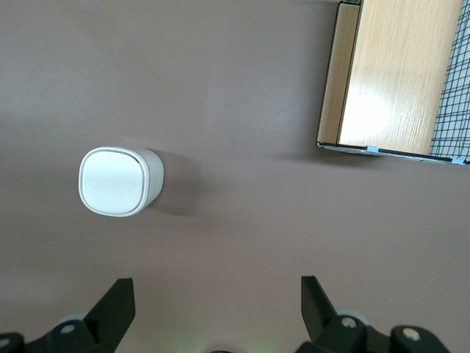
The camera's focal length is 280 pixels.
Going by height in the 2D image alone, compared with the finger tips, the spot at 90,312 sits lower.
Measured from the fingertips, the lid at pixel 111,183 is 43.6 cm away.
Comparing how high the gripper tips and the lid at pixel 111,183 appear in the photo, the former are lower.
